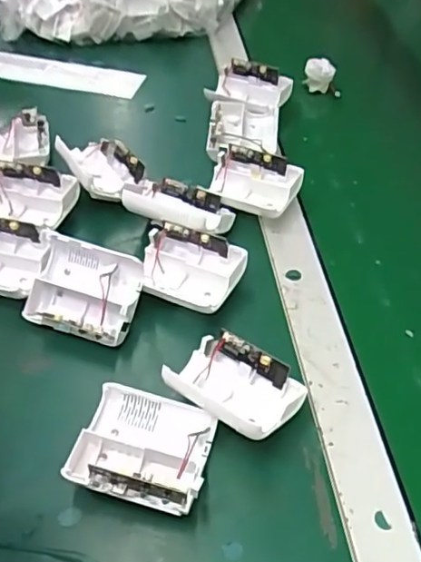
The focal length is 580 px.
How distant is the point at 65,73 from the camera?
2.364 ft

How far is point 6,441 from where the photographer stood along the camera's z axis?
394mm

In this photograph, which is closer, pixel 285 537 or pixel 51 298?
pixel 285 537

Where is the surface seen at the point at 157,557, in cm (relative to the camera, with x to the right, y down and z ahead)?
(-3.1, 16.5, 33.9)

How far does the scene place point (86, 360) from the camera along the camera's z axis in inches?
17.50

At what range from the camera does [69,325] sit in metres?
0.436

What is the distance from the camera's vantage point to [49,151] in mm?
559

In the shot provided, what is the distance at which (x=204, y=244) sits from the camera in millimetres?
477

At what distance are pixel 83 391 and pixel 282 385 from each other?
0.145 metres

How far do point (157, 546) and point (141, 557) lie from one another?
1.1cm

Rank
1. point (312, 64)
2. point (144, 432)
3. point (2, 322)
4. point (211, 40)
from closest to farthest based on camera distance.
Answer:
1. point (144, 432)
2. point (2, 322)
3. point (312, 64)
4. point (211, 40)

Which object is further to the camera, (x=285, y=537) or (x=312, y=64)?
(x=312, y=64)

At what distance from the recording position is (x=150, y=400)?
15.08 inches

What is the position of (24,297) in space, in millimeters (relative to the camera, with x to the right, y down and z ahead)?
(-140, 13, 450)

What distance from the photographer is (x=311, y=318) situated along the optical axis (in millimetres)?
459

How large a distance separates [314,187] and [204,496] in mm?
348

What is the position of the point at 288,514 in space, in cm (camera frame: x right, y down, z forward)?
(4.9, 14.5, 34.9)

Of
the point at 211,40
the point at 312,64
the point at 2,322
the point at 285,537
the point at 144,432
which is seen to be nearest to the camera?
the point at 285,537

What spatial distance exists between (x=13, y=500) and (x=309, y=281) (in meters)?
0.279

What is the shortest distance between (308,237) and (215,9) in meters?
0.408

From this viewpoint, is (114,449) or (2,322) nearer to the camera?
(114,449)

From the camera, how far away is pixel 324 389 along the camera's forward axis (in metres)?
0.411

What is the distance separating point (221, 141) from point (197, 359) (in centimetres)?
25.5
